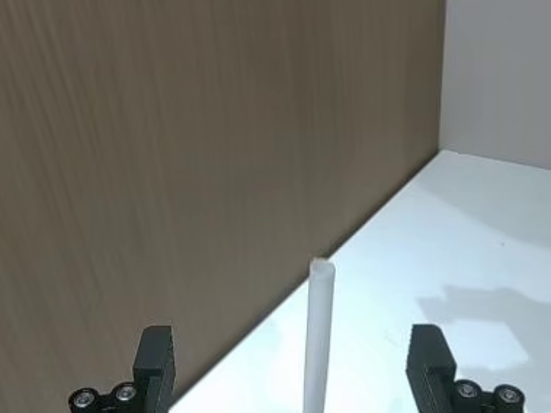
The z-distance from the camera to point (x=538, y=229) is 56cm.
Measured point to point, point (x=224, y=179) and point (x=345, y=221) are 20cm apart.
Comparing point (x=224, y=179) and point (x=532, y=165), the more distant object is point (x=532, y=165).
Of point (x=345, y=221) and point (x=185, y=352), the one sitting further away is point (x=345, y=221).
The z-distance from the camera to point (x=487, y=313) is 46cm.
